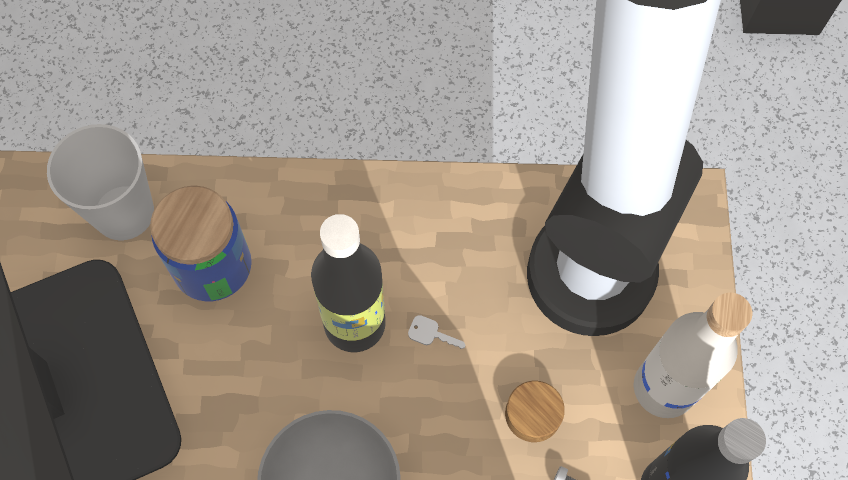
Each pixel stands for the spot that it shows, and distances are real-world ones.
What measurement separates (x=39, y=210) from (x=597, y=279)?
0.560 metres

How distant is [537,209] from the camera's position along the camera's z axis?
1084 millimetres

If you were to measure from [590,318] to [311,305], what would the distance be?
10.59 inches

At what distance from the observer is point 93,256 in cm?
106.1

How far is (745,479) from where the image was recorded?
2.765 ft

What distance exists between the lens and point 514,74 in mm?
2159

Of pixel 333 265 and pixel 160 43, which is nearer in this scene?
pixel 333 265

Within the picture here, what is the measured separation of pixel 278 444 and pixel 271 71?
132.4 cm

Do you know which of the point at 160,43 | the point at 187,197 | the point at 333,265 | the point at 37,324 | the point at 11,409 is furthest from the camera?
the point at 160,43

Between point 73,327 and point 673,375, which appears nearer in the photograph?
point 673,375

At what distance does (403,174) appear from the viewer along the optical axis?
1.098 metres

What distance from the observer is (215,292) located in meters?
1.018

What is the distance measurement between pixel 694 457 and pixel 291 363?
0.391 m

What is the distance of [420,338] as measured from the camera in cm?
102.9

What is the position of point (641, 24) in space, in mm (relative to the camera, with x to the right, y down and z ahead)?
(125, -124, 614)

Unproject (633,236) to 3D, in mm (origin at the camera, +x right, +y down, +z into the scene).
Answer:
(162, -3, 825)

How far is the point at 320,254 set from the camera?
895mm
